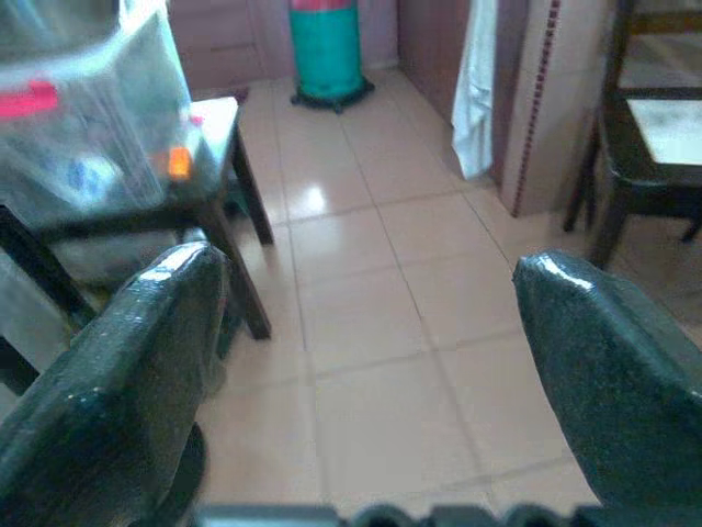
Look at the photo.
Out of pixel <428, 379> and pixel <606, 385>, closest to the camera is pixel <606, 385>.
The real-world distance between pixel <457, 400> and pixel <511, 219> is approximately 587 millimetres.
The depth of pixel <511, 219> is 1255 millimetres.
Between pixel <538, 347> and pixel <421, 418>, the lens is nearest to pixel <538, 347>.
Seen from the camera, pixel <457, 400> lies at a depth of 890 millimetres.
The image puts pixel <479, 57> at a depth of 1130 millimetres.
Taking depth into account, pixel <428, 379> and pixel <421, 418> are 86 millimetres apart.
